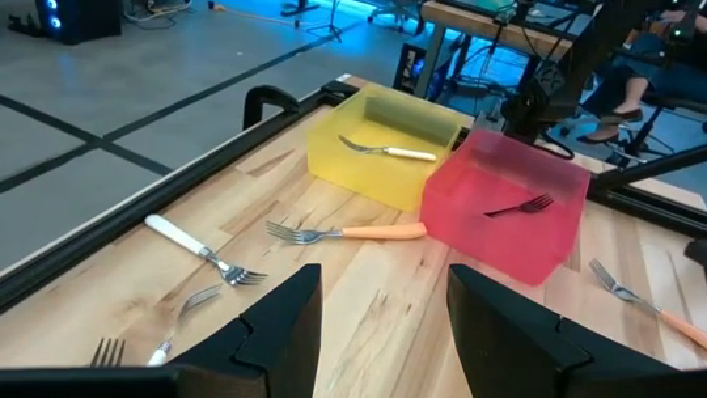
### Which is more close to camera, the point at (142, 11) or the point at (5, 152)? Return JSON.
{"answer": "point at (5, 152)"}

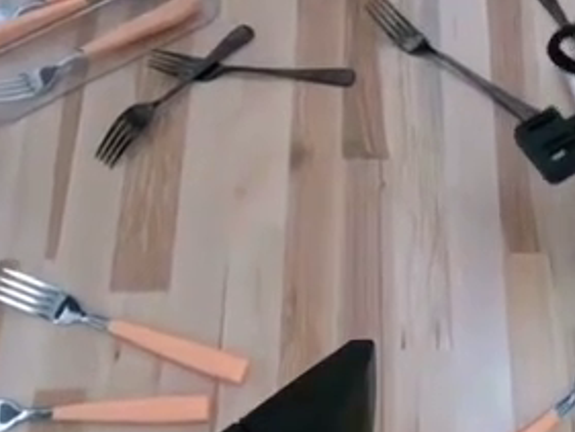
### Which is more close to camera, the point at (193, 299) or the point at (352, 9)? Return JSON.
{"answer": "point at (193, 299)"}

